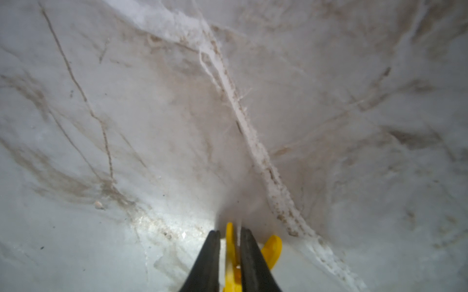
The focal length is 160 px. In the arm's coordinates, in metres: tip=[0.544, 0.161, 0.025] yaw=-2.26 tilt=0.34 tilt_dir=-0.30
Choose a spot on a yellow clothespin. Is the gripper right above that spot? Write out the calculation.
Yellow clothespin: at (272, 246)
Going straight down, the gripper lands at: (231, 239)
Offset right in the image ≈ 0.023 m
Offset up in the image ≈ -0.002 m
Image right, in the arm's axes = (cos(yaw), sin(yaw)) = (cos(-2.26), sin(-2.26)) = (-0.636, -0.772)
Image up, in the arm's axes = (-sin(yaw), cos(yaw)) = (0.772, -0.636)
Move = offset right × image right + offset up × image up = 0.023 × (-0.636, -0.772) + (-0.002) × (0.772, -0.636) = (-0.016, -0.016) m
Target = tip + move = (0.544, 0.161) + (-0.016, -0.016) = (0.528, 0.145) m
Distance to move = √((-0.016)² + (-0.016)²) = 0.023 m
Lined up (within 0.02 m)? 0.023 ≥ 0.02, so no
